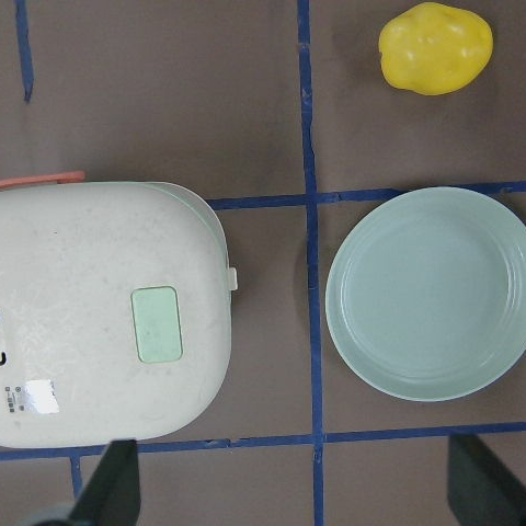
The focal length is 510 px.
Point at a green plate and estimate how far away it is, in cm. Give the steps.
Location: (436, 290)
Edge pixels: (435, 189), (435, 400)
Size in pixels = 400 - 189 = 211 px
True size ≈ 20.2 cm
Distance from the camera = focal length × true size / size in pixels = 510 × 20.2 / 211 = 48.8 cm
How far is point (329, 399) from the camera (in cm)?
50.4
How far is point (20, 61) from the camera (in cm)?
44.4
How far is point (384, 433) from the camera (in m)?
0.511
